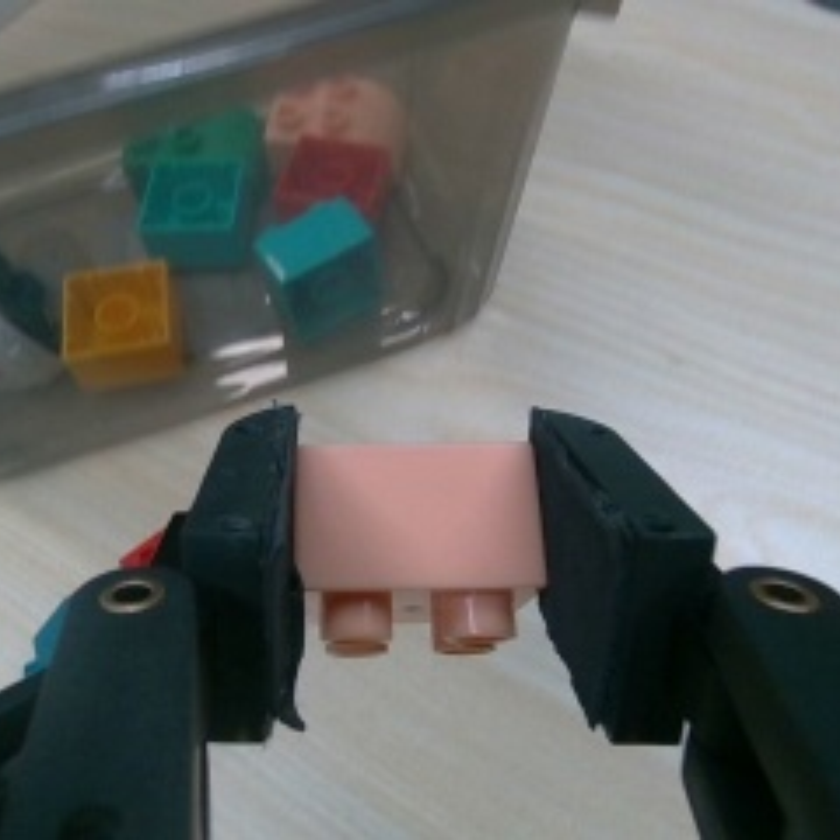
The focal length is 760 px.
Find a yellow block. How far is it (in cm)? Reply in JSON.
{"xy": [120, 306], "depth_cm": 17.7}
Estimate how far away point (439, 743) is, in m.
0.19
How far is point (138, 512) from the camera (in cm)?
22.4
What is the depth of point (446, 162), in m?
0.17
